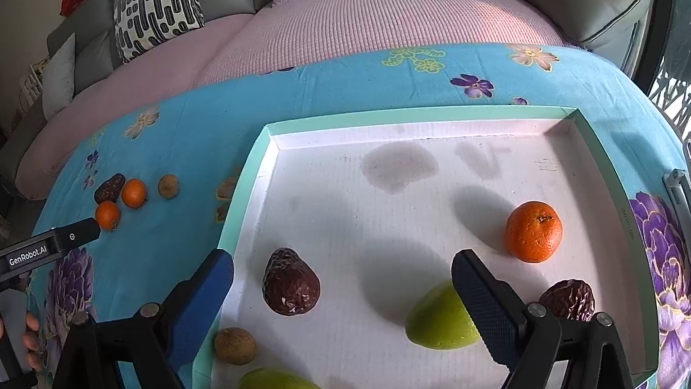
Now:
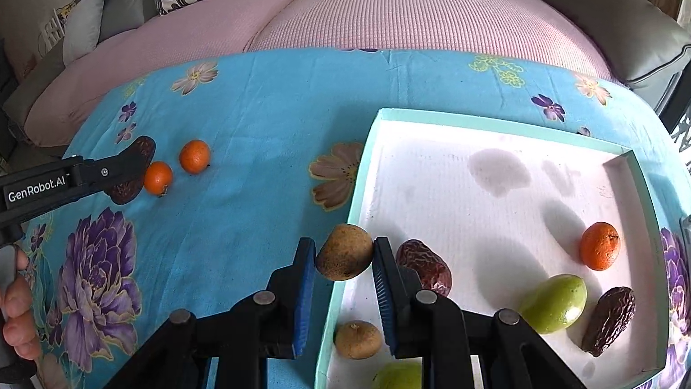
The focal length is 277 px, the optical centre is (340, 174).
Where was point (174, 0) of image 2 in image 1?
[134, 48]
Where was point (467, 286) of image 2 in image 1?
[351, 293]
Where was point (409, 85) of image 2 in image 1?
[313, 96]
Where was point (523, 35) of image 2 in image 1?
[453, 20]
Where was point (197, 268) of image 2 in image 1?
[132, 288]
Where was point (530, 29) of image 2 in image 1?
[462, 12]
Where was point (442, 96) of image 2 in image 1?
[345, 100]
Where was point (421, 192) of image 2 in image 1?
[307, 200]
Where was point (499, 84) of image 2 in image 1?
[412, 74]
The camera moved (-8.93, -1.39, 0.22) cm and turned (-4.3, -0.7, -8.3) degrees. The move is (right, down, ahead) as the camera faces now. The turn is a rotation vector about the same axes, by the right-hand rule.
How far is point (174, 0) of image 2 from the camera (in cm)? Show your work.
In image 1: (134, 48)
Lens distortion: too large to triangulate
Depth ≈ 65.7 cm
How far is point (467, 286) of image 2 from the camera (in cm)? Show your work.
In image 1: (351, 293)
Lens distortion: too large to triangulate
Depth ≈ 16.6 cm
